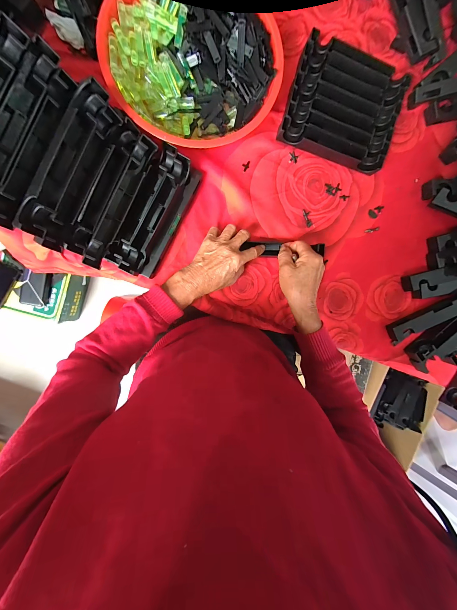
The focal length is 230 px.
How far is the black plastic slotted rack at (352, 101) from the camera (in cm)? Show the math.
Endpoints: (364, 52), (323, 158)
True span ≈ 19.9 cm
Span in the image = √((364 - 323)² + (158 - 52)²) = 114 px
Depth = focal length × true span / span in the image = 230 × 19.9 / 114 = 40.1 cm
